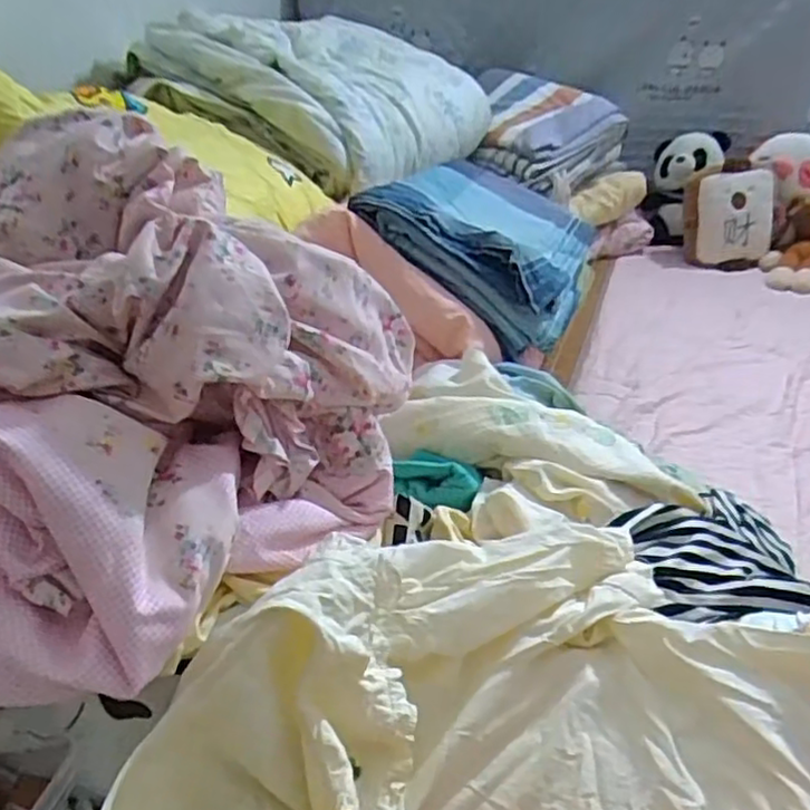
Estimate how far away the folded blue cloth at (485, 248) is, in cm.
98.7
